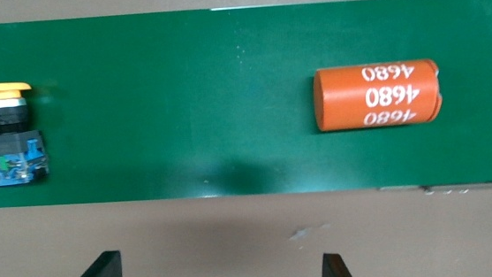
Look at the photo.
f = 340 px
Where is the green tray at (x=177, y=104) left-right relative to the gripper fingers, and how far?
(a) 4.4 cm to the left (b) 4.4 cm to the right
(a) 4.4 cm to the left
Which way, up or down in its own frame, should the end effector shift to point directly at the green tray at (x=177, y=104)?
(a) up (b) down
(a) up
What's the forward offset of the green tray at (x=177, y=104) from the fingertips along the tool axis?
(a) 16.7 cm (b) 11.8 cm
(b) 11.8 cm
